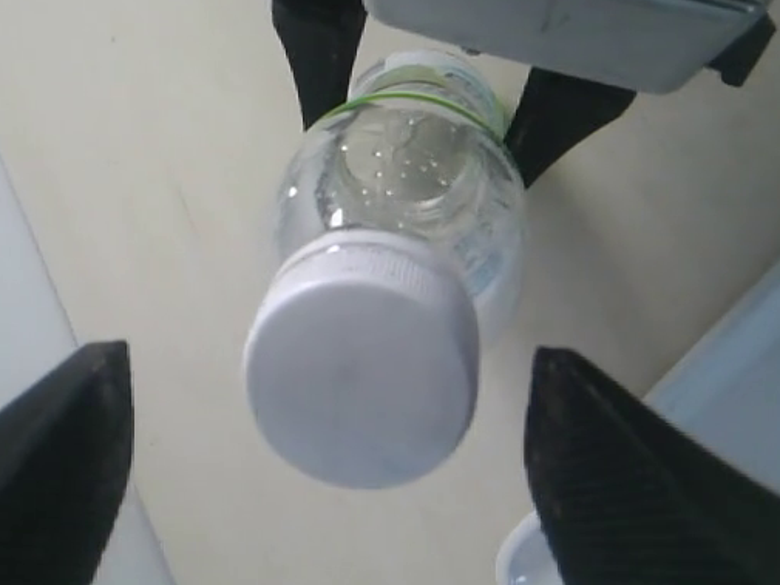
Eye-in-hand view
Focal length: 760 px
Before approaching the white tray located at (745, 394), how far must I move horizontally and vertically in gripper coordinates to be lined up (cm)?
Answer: 15.3 cm right, 9.7 cm down.
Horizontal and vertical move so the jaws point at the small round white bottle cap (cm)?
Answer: 0.3 cm right, 0.9 cm up.
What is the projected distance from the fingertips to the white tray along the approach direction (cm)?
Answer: About 14.2 cm.
